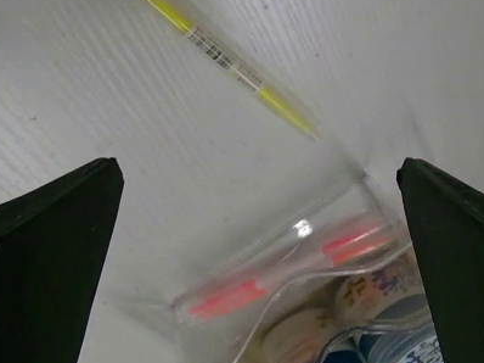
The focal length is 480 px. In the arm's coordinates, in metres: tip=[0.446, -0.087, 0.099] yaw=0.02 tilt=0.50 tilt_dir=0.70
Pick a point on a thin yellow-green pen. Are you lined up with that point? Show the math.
Thin yellow-green pen: at (208, 43)
Going straight down, the gripper lands at: (190, 56)
Gap right in the image ≈ 0.008 m
Gap up in the image ≈ 0.005 m
Image right, in the arm's axes = (cos(yaw), sin(yaw)) = (cos(0.02), sin(0.02)) = (1.000, 0.020)
Image up, in the arm's axes = (-sin(yaw), cos(yaw)) = (-0.020, 1.000)
Move = gap right × image right + gap up × image up = 0.008 × (1.000, 0.020) + 0.005 × (-0.020, 1.000) = (0.008, 0.005) m
Target = tip + move = (0.446, -0.087) + (0.008, 0.005) = (0.454, -0.082) m
Length of the move = √(0.008² + 0.005²) = 0.009 m
Lined up (within 0.02 m)? 0.009 < 0.02, so yes
